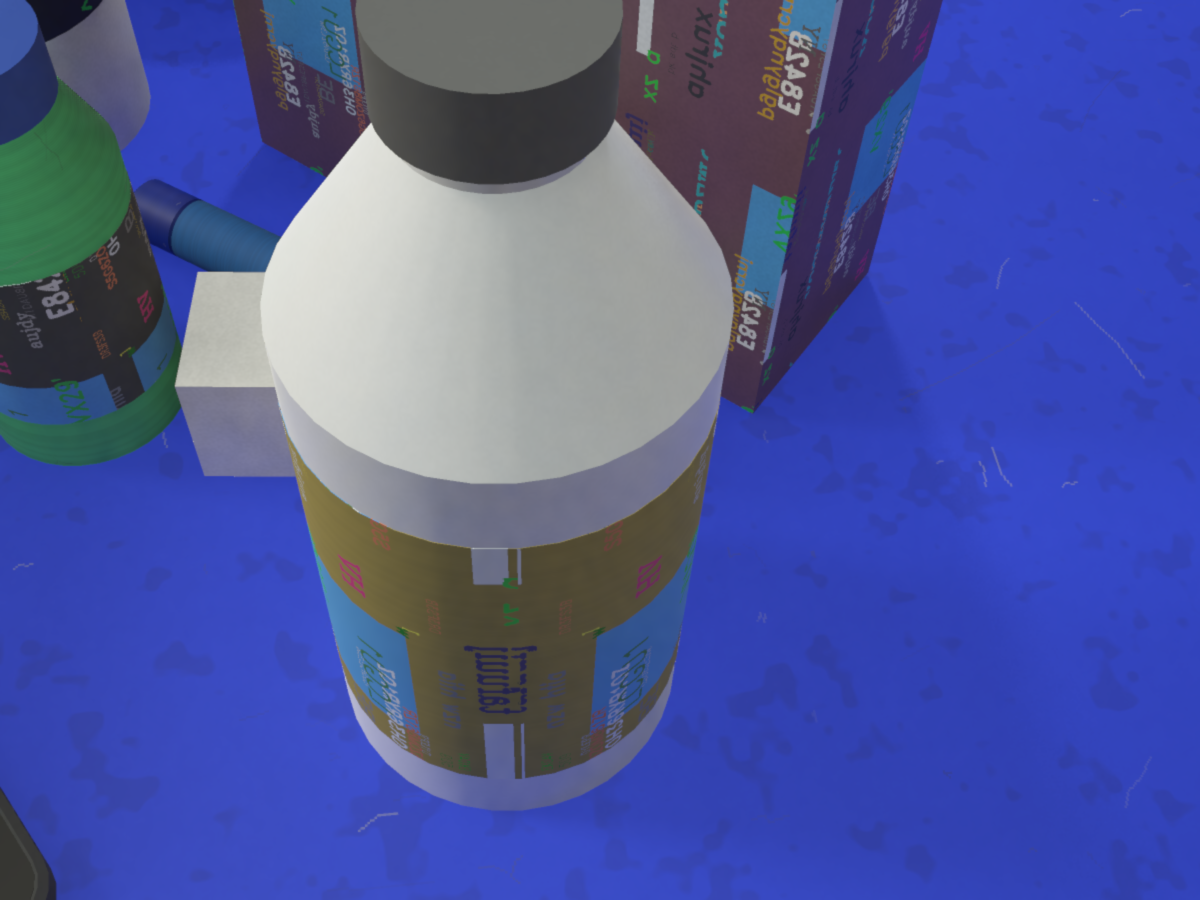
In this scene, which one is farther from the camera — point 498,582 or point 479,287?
point 498,582

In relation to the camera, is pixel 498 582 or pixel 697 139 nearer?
pixel 498 582

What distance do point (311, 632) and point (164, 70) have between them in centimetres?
18.2

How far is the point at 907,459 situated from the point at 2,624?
0.638ft

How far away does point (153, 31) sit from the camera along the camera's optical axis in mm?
394

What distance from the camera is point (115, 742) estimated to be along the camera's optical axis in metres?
0.269

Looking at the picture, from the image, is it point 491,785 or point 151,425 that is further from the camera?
point 151,425

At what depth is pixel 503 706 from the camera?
22.8 cm

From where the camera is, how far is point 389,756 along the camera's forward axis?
10.40 inches

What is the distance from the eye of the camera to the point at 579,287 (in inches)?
6.74

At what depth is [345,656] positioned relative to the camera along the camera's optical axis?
0.247m

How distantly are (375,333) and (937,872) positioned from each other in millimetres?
155

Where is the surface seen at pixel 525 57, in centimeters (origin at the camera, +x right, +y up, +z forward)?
(-0.8, 4.3, 15.3)

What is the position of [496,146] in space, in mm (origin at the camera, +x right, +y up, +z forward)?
(-11, 34, 156)

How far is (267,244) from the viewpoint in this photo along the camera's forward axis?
32.7 centimetres

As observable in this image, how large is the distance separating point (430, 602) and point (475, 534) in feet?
0.071

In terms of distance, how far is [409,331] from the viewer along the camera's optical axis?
0.172m

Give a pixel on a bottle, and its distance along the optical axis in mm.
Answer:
(500, 399), 173 mm
